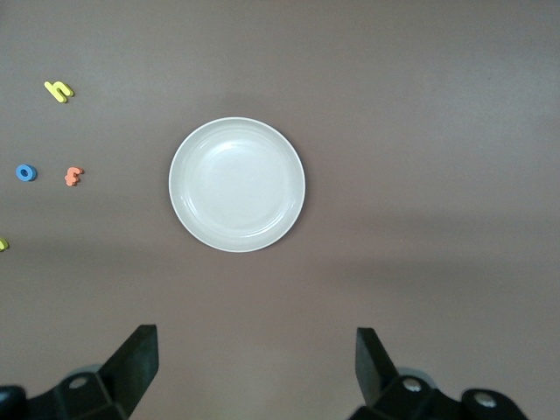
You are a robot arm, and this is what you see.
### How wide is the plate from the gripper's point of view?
roughly 19.9 cm

